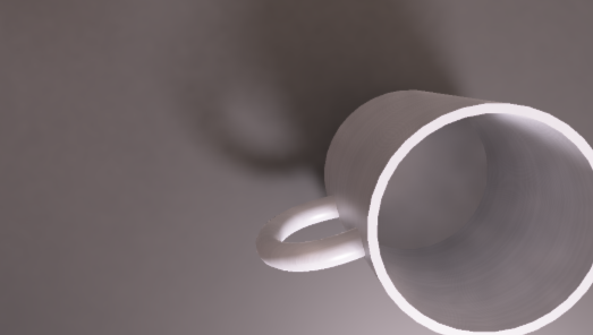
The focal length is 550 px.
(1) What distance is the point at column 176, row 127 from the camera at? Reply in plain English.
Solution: Roughly 251mm.
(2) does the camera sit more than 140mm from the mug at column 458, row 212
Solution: Yes
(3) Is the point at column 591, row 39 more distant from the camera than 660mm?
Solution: No
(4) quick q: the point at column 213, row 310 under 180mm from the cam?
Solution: No
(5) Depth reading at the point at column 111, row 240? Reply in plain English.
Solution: It's 257mm away.
